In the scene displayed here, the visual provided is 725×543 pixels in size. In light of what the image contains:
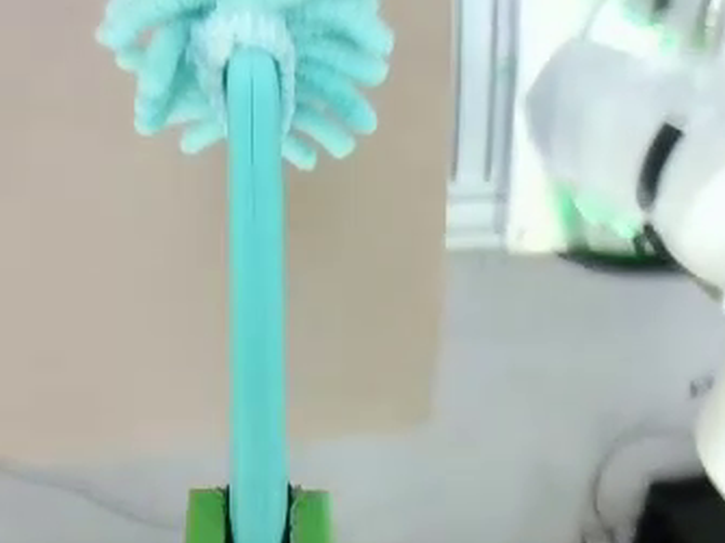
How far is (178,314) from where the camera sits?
510 millimetres

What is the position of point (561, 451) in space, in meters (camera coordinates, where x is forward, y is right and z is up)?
(1.751, 0.467, -0.406)

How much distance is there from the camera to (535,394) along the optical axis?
1670 mm

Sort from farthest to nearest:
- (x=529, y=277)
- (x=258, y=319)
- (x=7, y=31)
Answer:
(x=529, y=277) > (x=7, y=31) > (x=258, y=319)

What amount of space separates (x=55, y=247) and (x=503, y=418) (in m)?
1.350

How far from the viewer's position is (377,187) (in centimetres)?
49.9

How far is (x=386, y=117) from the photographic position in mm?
480

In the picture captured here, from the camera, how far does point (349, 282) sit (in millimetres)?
524

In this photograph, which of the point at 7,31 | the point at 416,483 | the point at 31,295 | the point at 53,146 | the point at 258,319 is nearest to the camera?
the point at 258,319

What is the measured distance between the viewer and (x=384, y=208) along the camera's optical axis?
0.506 meters

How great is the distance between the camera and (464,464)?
67.51 inches

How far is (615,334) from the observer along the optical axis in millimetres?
1644

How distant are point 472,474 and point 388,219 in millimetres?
1341

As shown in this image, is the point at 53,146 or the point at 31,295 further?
the point at 31,295

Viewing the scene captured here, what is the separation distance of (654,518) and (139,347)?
1.680m

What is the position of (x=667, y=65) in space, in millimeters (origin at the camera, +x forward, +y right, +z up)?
(532, 224, 149)

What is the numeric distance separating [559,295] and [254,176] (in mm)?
1504

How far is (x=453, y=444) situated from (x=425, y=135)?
4.244 feet

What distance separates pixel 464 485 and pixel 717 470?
4.681ft

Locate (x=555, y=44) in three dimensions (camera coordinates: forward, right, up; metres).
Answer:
(0.610, 0.159, 0.183)

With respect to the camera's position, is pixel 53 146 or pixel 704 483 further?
pixel 704 483

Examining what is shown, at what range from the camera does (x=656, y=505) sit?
1827 mm

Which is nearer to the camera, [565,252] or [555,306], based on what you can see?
[565,252]
